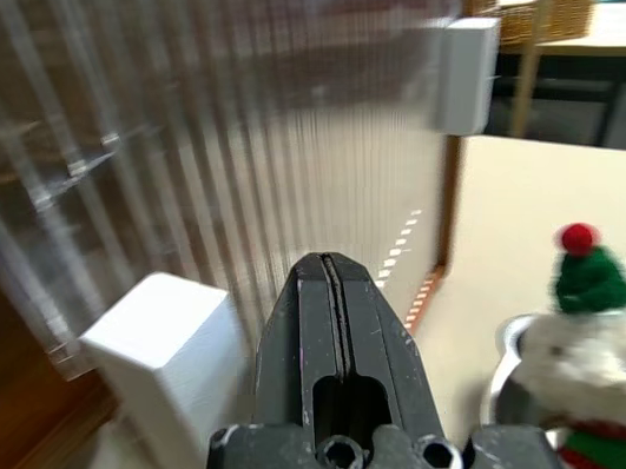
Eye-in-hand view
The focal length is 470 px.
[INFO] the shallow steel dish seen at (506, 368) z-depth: 10 inches
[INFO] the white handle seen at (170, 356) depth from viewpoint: 3 inches
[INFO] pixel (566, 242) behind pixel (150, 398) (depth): 5 inches
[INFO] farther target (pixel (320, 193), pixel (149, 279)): Pixel (320, 193)
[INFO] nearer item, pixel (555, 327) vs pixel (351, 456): Pixel (351, 456)
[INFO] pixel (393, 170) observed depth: 9 inches
